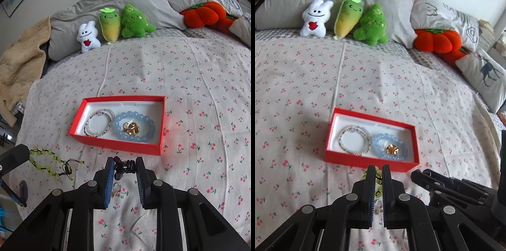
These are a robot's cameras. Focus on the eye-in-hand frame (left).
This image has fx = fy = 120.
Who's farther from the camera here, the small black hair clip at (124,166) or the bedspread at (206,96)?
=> the bedspread
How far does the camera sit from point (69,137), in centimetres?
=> around 28.3 cm
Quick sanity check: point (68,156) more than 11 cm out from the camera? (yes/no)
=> yes
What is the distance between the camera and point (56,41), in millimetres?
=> around 552 mm
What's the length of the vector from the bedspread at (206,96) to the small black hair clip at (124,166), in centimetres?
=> around 24.5 cm
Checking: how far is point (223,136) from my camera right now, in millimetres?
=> around 171 mm
